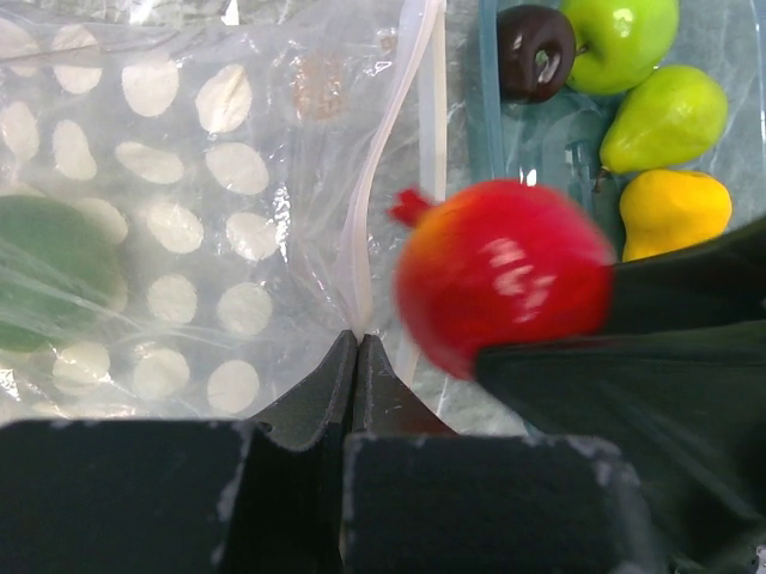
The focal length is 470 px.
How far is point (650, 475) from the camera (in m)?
0.130
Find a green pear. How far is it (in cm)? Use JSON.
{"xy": [664, 116], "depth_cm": 33.3}
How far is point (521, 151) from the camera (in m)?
0.358
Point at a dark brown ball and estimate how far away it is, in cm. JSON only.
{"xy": [535, 50], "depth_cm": 28.6}
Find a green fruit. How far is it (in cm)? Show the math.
Position in the image: (48, 281)
Edge pixels: (61, 202), (61, 344)
Span in the image = 344 - 202 = 142 px
Real span ~ 8.0 cm
Depth = focal length * real span / span in the image = 470 * 8.0 / 142 = 26.5 cm
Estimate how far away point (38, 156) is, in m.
0.252
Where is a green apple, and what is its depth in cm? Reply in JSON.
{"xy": [616, 42], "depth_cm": 30.0}
